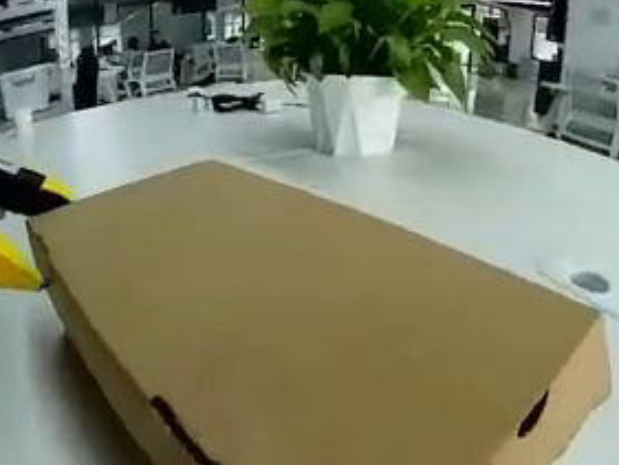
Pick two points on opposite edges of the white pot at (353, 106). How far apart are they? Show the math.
True size: about 13.3 cm
Opposite edges: (311, 115), (397, 115)
Size in pixels = 397 - 311 = 86 px
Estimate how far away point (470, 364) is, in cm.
13.6
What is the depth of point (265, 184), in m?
0.264
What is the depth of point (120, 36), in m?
5.565
